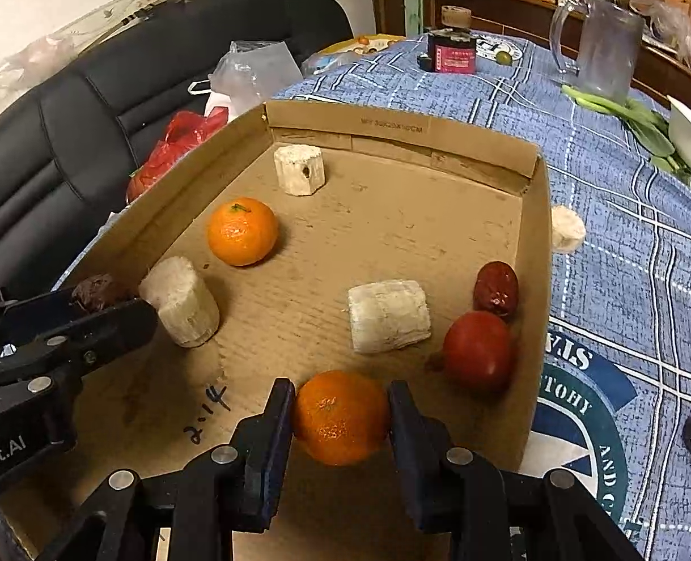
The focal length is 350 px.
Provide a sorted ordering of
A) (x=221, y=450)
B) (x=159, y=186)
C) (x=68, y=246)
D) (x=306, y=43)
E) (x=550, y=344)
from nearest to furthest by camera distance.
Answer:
(x=221, y=450) → (x=550, y=344) → (x=159, y=186) → (x=68, y=246) → (x=306, y=43)

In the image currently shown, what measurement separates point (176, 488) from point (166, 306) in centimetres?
8.6

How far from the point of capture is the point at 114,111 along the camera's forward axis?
70.4 centimetres

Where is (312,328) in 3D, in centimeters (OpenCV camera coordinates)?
(-1.5, 2.2, 15.5)

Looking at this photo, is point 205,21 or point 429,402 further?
point 205,21

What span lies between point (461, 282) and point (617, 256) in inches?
4.74

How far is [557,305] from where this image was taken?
0.521 ft

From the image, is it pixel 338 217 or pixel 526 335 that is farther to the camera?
pixel 338 217

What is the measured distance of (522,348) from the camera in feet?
0.397

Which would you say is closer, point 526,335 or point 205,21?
point 526,335

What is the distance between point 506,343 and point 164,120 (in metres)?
0.997

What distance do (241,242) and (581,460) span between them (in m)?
0.187

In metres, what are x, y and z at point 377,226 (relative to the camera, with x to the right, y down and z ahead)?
(0.018, -0.030, 0.193)

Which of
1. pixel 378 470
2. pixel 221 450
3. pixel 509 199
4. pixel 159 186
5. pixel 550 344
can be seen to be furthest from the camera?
pixel 509 199

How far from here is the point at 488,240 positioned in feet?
0.606

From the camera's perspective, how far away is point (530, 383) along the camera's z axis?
0.338 ft

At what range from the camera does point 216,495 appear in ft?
0.201

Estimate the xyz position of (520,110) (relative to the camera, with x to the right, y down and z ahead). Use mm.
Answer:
(160, -157, 263)

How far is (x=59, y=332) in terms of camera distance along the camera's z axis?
8.4 centimetres

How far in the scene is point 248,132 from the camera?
23.7 cm

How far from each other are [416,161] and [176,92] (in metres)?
0.891

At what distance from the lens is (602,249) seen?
7.07 inches

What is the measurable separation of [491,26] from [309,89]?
3.035 feet
